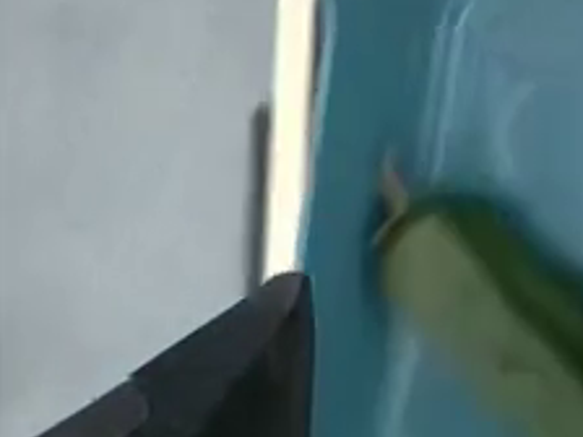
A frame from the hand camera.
I'd like the distance from the camera to the spot at pixel <222, 87>.
[A] 2.155 m
[B] 1.320 m
Answer: B
Nearer to camera: the spot at pixel <157, 154>, or the spot at pixel <402, 211>?
[A] the spot at pixel <402, 211>
[B] the spot at pixel <157, 154>
Answer: A
How much farther off is the spot at pixel <74, 243> than the spot at pixel <331, 152>?
[A] 1.300 m
[B] 0.880 m
Answer: A
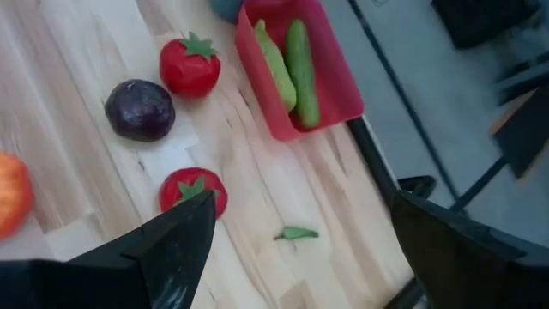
I'd like the distance from the camera to the spot at pixel <307, 284>.
[A] 0.359 m
[B] 0.190 m
Answer: A
Nearer to camera: the spot at pixel <290, 212>, or the spot at pixel <135, 155>?
[A] the spot at pixel <290, 212>
[B] the spot at pixel <135, 155>
Answer: B
How much farther off is the spot at pixel <440, 68> than the spot at pixel <270, 213>?
[A] 1.639 m
[B] 3.284 m
[C] 6.582 m
[D] 0.818 m
Answer: A
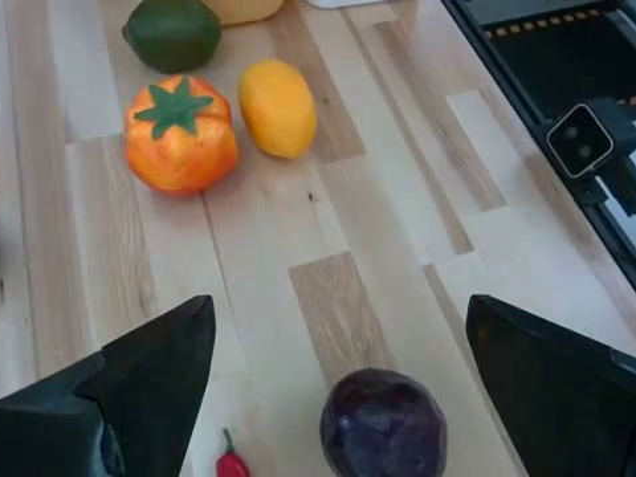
I'd like the distance from the camera to the spot at pixel <276, 58>.
[A] 0.096 m
[B] 0.373 m
[C] 0.189 m
[D] 0.048 m
Answer: B
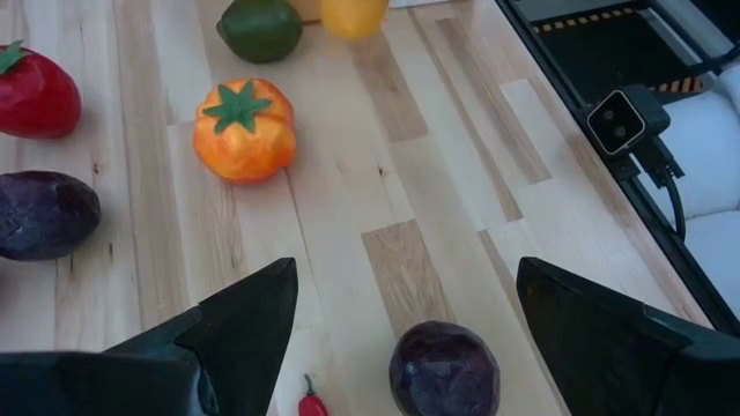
I'd like the distance from the camera to the spot at pixel <570, 327>.
[A] 0.082 m
[B] 0.040 m
Answer: A
